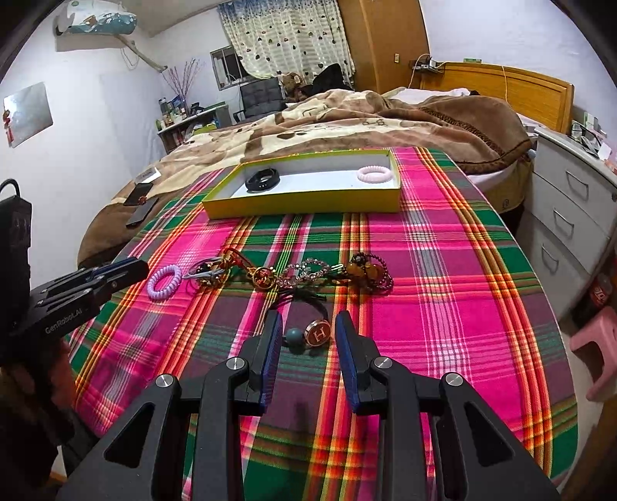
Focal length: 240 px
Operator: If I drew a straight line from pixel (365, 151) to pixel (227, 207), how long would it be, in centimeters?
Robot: 24.5 cm.
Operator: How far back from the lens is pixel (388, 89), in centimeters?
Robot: 156.3 cm.
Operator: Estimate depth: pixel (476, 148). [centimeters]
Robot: 55.9 cm.
